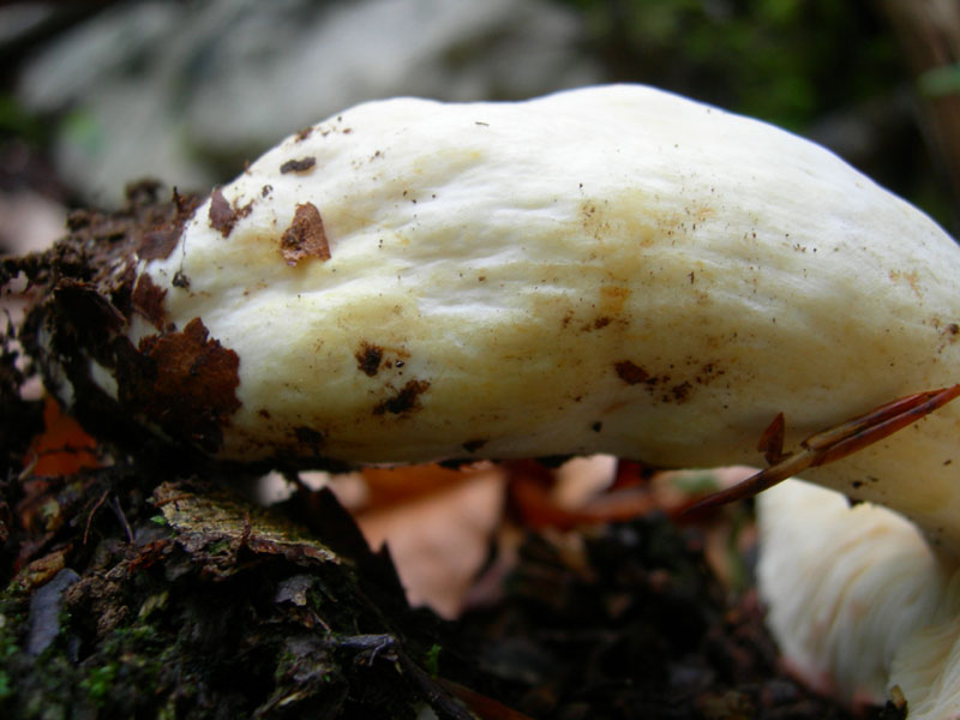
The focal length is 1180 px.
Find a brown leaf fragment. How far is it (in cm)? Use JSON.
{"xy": [233, 528], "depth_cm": 10.4}
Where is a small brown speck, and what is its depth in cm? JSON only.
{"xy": [305, 237], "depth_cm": 10.8}
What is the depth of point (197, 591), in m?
0.100
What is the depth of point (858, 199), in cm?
11.0
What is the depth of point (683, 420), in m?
0.111
